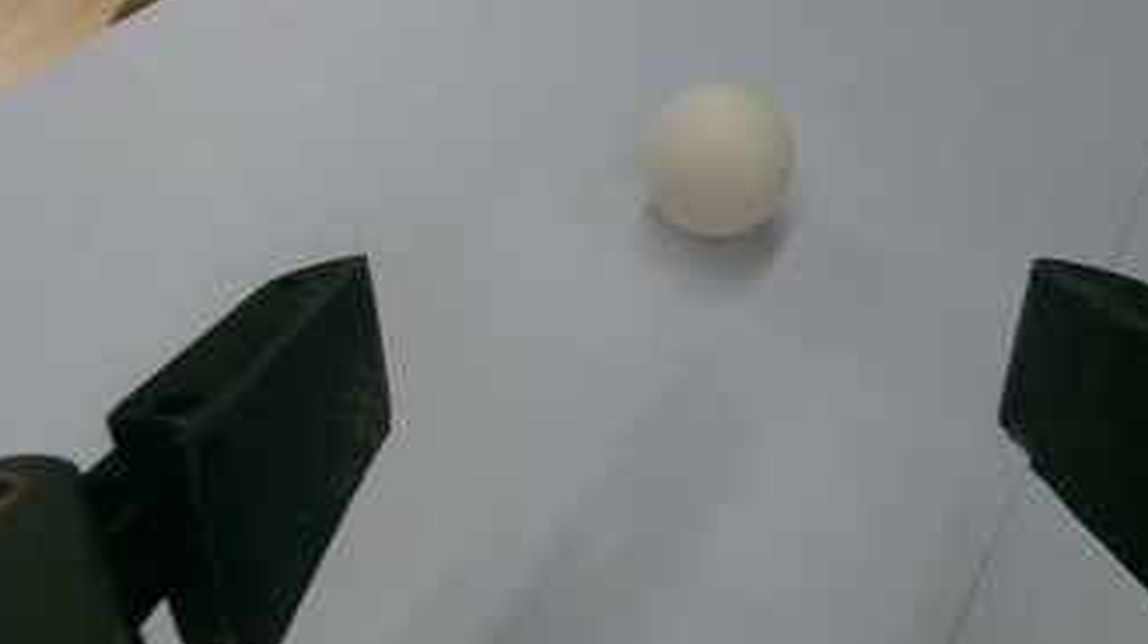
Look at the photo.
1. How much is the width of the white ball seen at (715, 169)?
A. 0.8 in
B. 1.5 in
B
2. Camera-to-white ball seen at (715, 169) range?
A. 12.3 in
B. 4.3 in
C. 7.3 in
C
